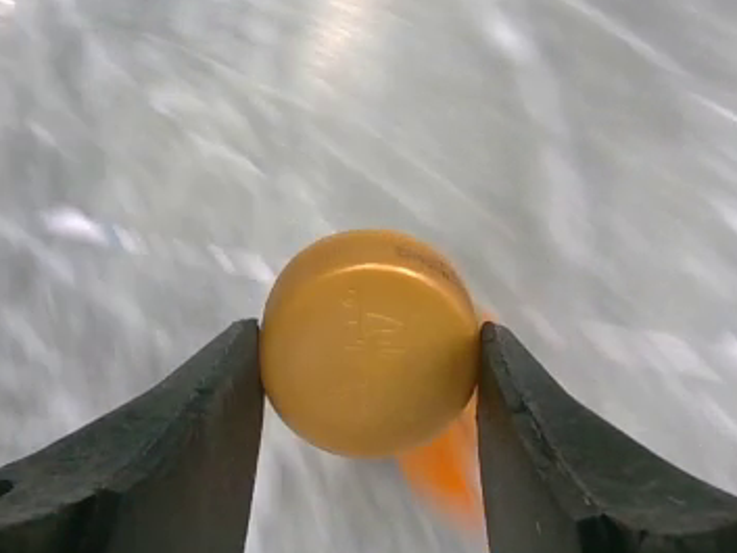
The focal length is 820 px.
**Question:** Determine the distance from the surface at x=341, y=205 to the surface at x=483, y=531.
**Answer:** 159 mm

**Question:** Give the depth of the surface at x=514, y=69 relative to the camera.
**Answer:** 332 mm

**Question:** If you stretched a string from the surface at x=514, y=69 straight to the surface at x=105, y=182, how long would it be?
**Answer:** 167 mm

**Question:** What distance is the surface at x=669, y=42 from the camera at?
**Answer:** 344 mm

